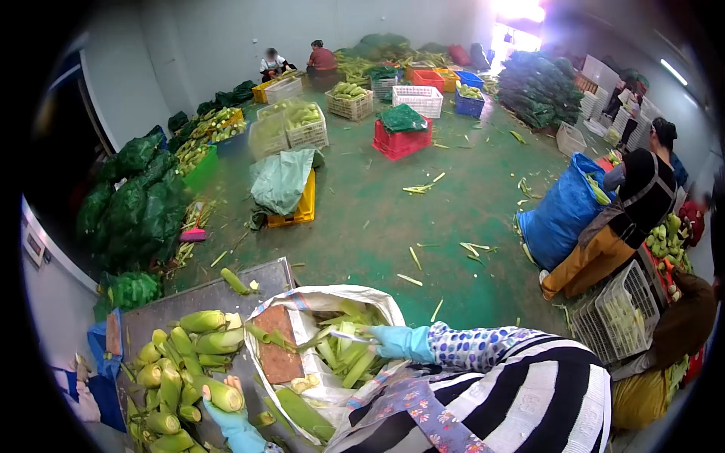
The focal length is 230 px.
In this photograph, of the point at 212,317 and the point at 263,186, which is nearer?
the point at 212,317

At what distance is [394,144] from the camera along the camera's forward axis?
7.321ft

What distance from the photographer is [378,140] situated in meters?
2.397

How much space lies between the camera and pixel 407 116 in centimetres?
231.9

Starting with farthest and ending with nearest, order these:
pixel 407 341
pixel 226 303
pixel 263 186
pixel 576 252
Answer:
pixel 263 186 > pixel 576 252 > pixel 226 303 > pixel 407 341

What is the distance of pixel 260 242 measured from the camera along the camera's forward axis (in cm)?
174.0

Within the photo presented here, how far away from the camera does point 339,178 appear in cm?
223.0

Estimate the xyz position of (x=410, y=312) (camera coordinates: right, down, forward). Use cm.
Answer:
(23.3, 58.1, 147.1)

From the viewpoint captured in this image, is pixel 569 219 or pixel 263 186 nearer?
pixel 569 219

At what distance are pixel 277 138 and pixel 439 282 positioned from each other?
227.2 cm

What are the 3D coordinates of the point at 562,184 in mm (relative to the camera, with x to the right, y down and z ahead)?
(1384, -311, 1290)

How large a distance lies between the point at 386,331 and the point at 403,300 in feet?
3.412

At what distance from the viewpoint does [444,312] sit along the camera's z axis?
145.4 centimetres

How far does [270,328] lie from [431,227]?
1463 millimetres

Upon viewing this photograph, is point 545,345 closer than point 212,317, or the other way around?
point 545,345

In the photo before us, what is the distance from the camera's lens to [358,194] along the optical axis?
6.780ft

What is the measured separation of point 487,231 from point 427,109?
2109mm

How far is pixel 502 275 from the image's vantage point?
1.558 m

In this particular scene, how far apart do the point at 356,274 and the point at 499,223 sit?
4.249 ft

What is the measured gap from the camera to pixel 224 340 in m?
0.546

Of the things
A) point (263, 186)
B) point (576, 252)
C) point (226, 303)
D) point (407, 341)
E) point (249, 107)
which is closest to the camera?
point (407, 341)

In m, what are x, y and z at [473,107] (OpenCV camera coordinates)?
(1.518, -1.842, 3.045)

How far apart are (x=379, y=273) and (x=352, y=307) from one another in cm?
77.5
